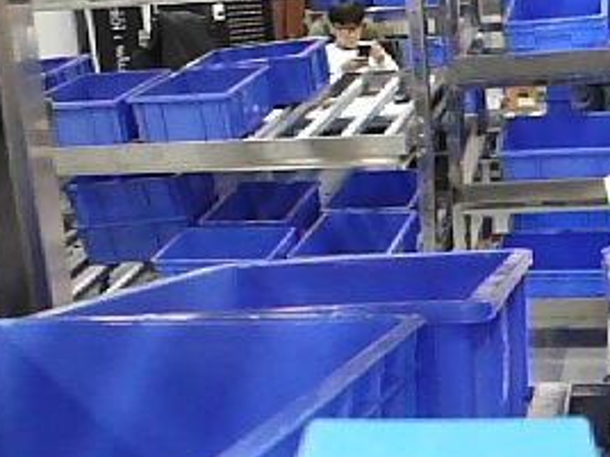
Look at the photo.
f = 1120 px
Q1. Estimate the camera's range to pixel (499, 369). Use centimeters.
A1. 82.6 cm

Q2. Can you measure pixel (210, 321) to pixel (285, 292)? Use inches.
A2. 18.4 in

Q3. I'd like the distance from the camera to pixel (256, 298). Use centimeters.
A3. 124.6 cm

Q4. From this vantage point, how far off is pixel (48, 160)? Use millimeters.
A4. 1064 mm

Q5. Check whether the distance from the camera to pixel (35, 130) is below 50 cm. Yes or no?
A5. No

